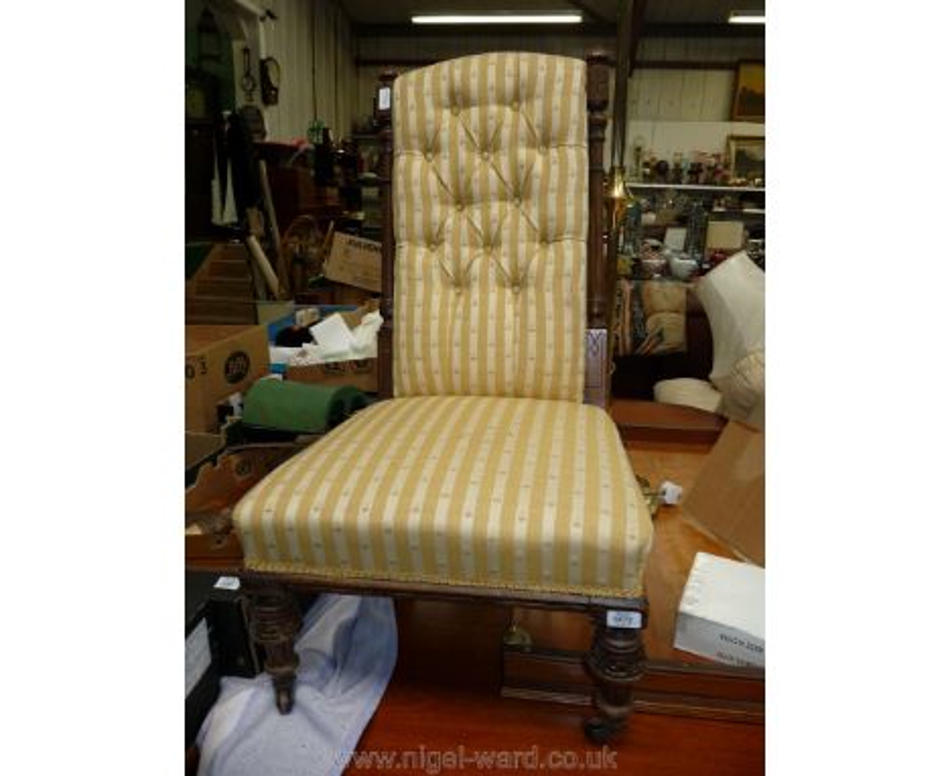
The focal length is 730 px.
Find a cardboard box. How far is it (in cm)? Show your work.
Location: (733, 492)
Endpoints: (733, 421), (733, 549)
Apparent span = 549 - 421 = 128 px
Physical span: about 23.2 cm
Distance = focal length * physical span / apparent span = 730 * 23.2 / 128 = 132.3 cm
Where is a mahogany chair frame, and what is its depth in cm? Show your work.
Location: (607, 614)
Endpoints: (285, 712), (595, 53)
Apparent span = sqrt((595 - 285)^2 + (712 - 53)^2) = 728 px
Physical span: about 82.7 cm
Distance = focal length * physical span / apparent span = 730 * 82.7 / 728 = 82.9 cm
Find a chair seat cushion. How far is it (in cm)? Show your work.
Location: (457, 498)
Endpoints: (238, 502), (640, 498)
Apparent span = sqrt((640 - 238)^2 + (502 - 498)^2) = 402 px
Physical span: about 43.0 cm
Distance = focal length * physical span / apparent span = 730 * 43.0 / 402 = 78.1 cm
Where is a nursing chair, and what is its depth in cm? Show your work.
Location: (476, 382)
Endpoints: (445, 596), (518, 53)
Apparent span = sqrt((518 - 445)^2 + (596 - 53)^2) = 548 px
Physical span: about 73.6 cm
Distance = focal length * physical span / apparent span = 730 * 73.6 / 548 = 98.0 cm
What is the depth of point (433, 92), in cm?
103.9
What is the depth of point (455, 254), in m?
1.07
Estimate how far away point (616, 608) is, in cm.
76.7
